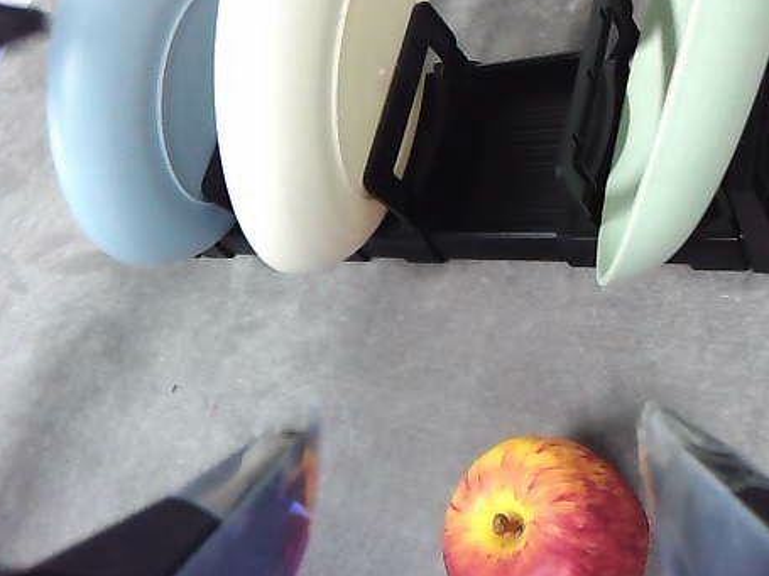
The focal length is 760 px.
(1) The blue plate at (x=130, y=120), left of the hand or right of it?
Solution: Left.
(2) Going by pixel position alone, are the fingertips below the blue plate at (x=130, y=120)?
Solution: Yes.
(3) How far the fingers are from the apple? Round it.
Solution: 14 centimetres.
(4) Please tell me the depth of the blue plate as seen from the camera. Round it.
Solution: 35 centimetres.
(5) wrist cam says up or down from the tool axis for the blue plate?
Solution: Up.
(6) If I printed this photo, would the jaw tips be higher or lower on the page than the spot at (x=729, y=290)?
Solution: Lower.
